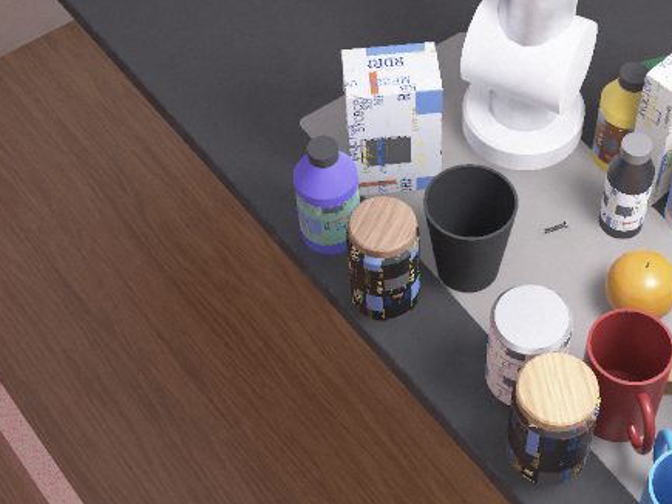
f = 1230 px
### Guess how far the box at [393, 116] is from the lens.
Estimated at 4.0 feet.

### Give me the depth of the spot at [623, 362].
Roughly 3.8 feet.

### Depth reading at the spot at [644, 282]?
About 3.8 feet.

### Please report the distance between the lens and the can at [524, 333].
Estimated at 3.5 feet.

### How far is the bottle at [325, 195] to the can at [524, 333]?
Straight line: 0.8 feet.

### The bottle at [325, 195] — depth?
Its depth is about 3.9 feet.

### From this vantage point, how far off is the spot at [584, 54]?
Depth: 4.1 feet.

### Roughly how far is the box at [393, 116] from the spot at [468, 124] in the actual scene?
approx 0.5 feet

